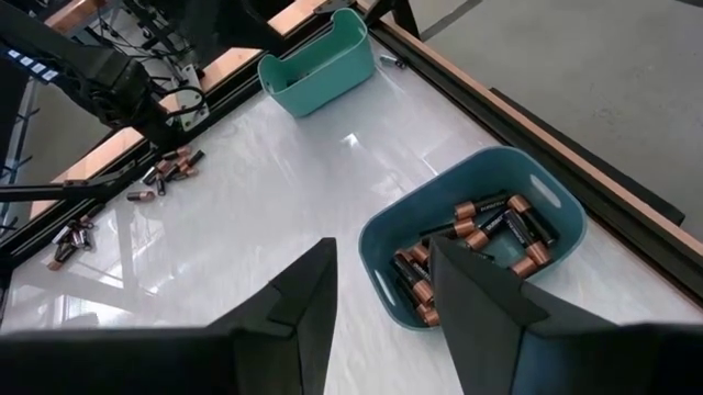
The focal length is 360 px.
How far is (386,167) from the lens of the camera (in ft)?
1.329

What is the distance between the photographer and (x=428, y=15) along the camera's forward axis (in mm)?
1887

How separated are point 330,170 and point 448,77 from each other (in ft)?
0.595

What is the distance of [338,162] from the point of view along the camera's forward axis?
1.434 ft

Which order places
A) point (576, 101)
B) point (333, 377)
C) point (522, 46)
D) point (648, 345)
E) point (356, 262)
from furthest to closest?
point (522, 46) → point (576, 101) → point (356, 262) → point (333, 377) → point (648, 345)

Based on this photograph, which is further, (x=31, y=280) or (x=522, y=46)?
(x=522, y=46)

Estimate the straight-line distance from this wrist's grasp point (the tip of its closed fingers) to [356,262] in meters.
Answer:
0.253

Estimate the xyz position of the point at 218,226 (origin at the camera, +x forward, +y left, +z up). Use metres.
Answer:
(0.466, 0.174, -0.040)

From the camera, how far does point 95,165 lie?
2.172 feet

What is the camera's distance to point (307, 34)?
1.985 ft

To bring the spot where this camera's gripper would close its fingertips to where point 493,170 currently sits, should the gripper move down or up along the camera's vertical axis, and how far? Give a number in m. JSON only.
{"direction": "up", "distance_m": 0.041}

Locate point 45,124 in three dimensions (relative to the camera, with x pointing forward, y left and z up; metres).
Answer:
(3.196, 2.771, 0.656)

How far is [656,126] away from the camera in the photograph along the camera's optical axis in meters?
1.131

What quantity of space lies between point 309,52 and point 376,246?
34.5 centimetres

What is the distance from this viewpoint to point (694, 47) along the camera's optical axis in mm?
1215

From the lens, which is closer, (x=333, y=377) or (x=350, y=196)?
(x=333, y=377)

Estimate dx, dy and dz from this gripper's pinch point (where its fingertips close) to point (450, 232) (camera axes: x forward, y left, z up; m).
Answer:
(0.208, -0.080, -0.013)

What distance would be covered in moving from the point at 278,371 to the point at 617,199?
1.058ft

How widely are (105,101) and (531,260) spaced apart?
55.8 centimetres

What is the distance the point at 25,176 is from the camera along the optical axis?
109.74 inches

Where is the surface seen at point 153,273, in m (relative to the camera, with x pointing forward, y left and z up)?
(0.469, 0.262, -0.103)

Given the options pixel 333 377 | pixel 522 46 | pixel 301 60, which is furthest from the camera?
pixel 522 46

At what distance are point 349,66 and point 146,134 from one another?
1.133 feet

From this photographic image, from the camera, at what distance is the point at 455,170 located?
0.979 ft

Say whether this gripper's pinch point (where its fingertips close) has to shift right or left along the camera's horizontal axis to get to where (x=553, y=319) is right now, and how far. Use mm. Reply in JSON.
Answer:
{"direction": "right", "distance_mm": 23}

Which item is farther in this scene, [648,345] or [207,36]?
[207,36]

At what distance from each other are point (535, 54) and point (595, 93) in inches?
12.59
